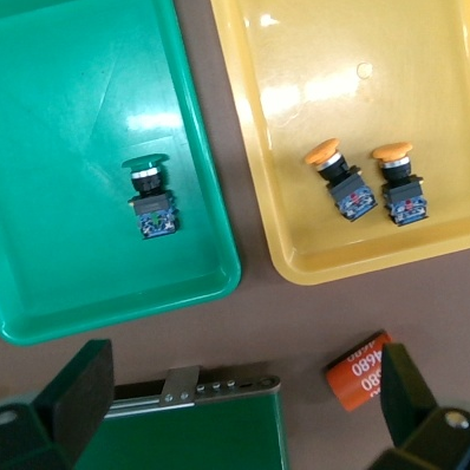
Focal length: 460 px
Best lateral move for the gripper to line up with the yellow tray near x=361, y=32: right.
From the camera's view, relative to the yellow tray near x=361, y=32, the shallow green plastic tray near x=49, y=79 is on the left.
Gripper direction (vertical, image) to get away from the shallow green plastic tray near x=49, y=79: down.
